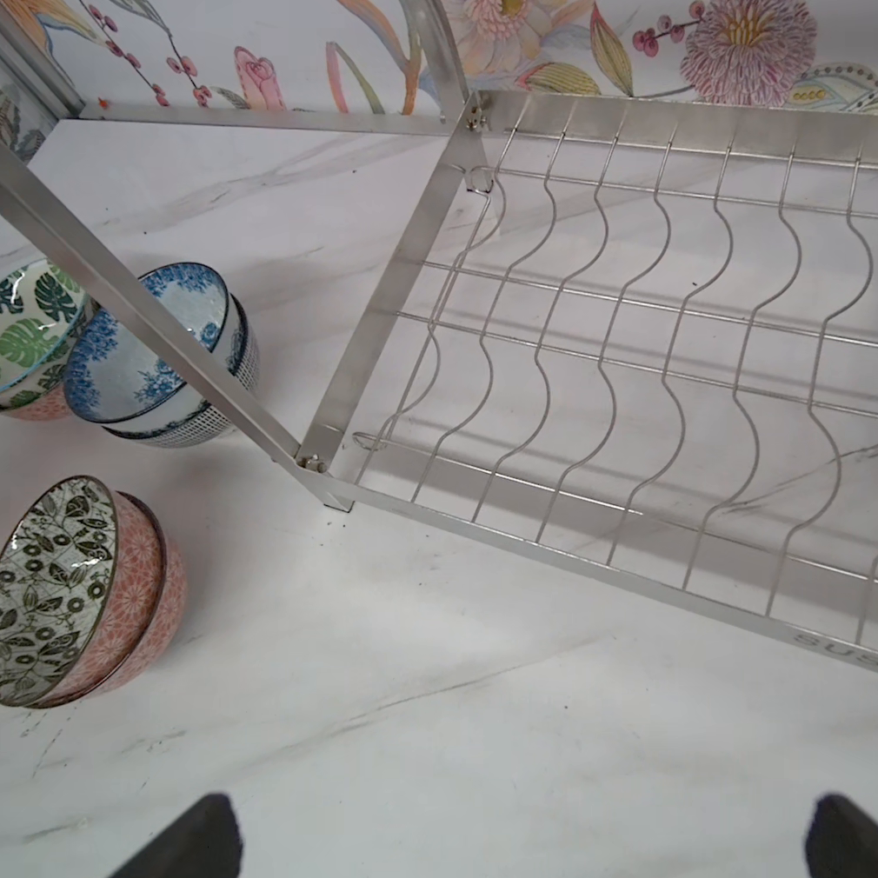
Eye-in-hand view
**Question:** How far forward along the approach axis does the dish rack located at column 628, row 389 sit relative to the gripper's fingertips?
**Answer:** Around 29.4cm.

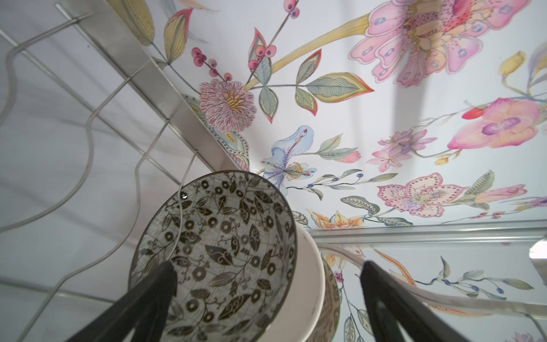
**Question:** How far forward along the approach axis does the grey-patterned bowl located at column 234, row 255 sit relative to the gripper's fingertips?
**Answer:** Around 5.2cm.

